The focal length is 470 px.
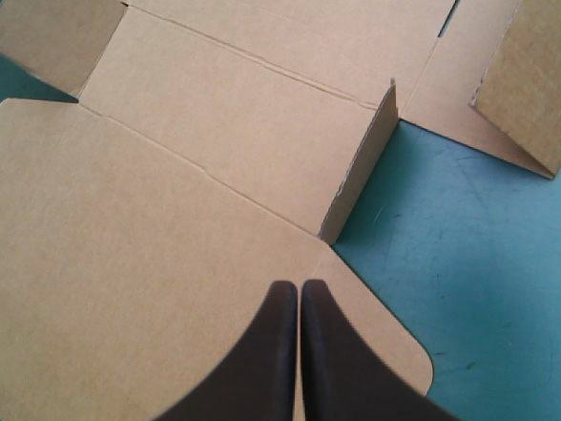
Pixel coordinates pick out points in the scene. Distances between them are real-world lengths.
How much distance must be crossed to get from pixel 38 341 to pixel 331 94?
0.33m

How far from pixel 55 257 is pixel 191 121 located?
0.575ft

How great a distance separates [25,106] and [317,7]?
311 millimetres

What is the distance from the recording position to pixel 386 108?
283mm

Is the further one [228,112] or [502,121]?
[228,112]

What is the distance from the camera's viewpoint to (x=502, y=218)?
296 millimetres

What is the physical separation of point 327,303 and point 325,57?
288 millimetres

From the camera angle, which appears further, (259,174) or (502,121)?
(259,174)

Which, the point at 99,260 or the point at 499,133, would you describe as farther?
the point at 99,260

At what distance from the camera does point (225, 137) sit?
0.38 metres

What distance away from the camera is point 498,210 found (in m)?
0.30

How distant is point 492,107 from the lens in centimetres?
23.1

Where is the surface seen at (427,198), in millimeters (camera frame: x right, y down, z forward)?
(99, -8, 315)

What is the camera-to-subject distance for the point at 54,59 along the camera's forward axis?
425mm

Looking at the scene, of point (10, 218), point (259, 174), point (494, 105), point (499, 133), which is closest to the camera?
point (494, 105)

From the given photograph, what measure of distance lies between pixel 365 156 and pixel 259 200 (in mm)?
101

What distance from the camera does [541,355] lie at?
11.02 inches

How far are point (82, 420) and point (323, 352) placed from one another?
0.38 meters

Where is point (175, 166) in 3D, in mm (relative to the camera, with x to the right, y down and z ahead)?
(-89, -37, 397)

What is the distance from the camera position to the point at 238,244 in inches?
14.34

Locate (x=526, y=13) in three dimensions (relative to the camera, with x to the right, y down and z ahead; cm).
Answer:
(12.1, -9.7, 22.9)

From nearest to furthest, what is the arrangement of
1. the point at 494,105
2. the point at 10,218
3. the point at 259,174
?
1. the point at 494,105
2. the point at 259,174
3. the point at 10,218

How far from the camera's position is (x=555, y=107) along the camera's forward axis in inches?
10.44
